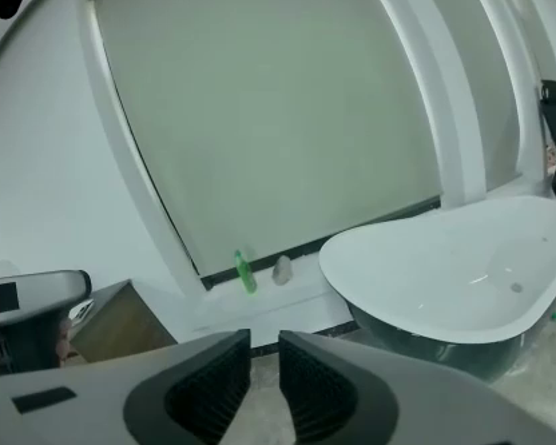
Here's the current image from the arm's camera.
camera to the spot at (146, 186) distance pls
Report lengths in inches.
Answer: 37.3 in
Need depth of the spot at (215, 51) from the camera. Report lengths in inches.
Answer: 32.4 in
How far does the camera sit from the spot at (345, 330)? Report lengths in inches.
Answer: 42.4 in
